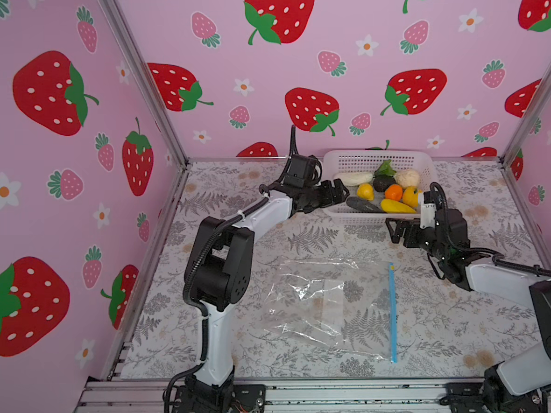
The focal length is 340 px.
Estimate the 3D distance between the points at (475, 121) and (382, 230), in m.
0.49
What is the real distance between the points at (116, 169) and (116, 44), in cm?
33.2
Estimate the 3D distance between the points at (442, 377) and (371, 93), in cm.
80.8
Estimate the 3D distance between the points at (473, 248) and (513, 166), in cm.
67.9
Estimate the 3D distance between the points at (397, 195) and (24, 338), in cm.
93.5
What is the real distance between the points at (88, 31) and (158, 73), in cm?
22.4
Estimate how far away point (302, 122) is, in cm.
115.7
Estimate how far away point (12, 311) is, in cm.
60.2
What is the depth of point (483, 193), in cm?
114.7
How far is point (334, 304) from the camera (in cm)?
90.3
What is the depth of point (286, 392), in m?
0.78
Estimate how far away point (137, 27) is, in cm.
90.3
